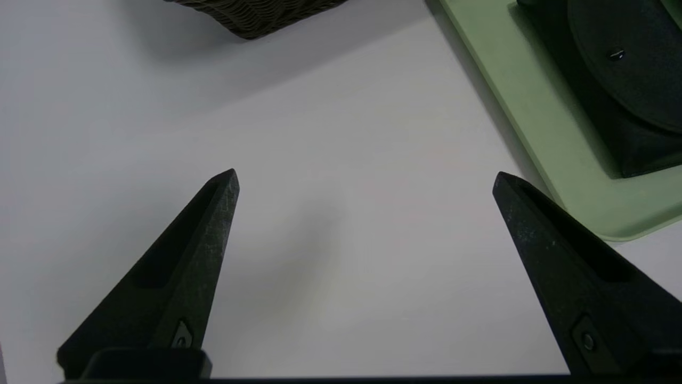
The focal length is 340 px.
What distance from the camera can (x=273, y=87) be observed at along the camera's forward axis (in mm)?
291

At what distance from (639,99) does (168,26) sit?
382 mm

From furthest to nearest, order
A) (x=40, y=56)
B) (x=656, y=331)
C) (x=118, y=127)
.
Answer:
(x=40, y=56), (x=118, y=127), (x=656, y=331)

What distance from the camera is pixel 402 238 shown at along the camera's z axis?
0.833 feet

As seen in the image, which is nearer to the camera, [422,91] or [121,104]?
[422,91]

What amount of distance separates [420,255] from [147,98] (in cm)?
26.6

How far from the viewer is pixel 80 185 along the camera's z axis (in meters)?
0.287

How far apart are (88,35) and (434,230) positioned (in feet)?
1.183

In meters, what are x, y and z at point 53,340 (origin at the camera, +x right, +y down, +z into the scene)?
(-0.220, 0.112, 0.260)

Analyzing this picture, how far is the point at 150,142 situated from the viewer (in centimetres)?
29.0

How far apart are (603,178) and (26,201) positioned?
462 mm

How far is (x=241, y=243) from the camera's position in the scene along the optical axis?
0.264 meters

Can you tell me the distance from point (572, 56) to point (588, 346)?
0.825 feet

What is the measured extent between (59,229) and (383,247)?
26.5cm

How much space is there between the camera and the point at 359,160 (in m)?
0.270

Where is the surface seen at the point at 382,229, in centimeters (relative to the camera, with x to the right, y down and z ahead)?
(3.2, 2.6, 25.7)

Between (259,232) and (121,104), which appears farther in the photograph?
(121,104)

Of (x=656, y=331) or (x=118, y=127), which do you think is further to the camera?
(x=118, y=127)

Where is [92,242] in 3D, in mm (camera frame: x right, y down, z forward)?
(-200, 39, 275)

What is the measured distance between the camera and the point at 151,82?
0.303 m

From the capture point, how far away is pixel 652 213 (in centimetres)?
24.1

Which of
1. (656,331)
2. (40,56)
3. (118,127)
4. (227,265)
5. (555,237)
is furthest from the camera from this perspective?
(40,56)

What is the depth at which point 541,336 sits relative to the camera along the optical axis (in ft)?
0.758
